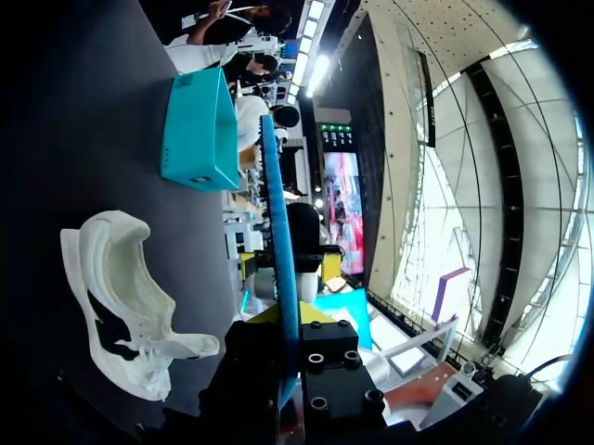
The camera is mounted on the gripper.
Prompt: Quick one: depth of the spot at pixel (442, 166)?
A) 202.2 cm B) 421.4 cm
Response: B

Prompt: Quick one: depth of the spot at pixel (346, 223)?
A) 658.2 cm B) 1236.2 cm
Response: A

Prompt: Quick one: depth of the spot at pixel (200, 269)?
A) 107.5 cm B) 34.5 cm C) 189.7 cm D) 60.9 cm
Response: D

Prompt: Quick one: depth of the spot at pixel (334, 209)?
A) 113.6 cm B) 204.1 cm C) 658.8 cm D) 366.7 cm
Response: C

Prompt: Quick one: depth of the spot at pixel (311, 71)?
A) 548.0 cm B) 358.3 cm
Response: A

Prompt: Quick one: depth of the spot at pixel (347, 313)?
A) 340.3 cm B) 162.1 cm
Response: B

